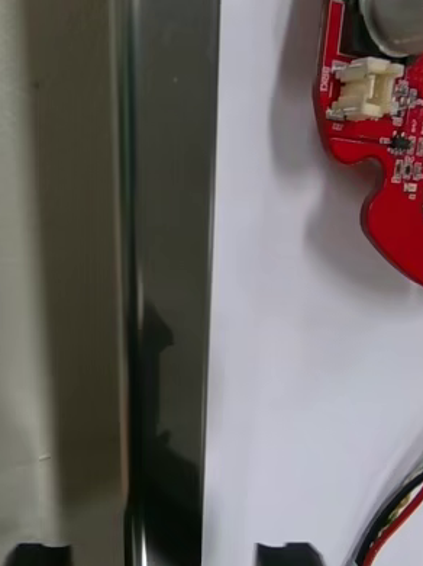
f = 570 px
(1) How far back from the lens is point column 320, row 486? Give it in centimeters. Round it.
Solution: 15 cm.
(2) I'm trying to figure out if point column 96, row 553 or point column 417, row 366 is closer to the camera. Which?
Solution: Point column 96, row 553.
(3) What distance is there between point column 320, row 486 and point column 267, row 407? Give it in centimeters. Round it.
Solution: 3 cm.
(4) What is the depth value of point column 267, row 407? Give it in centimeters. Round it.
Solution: 13 cm.
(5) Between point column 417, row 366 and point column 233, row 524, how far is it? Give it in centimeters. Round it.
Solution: 6 cm.
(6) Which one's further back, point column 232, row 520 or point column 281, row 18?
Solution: Point column 232, row 520.
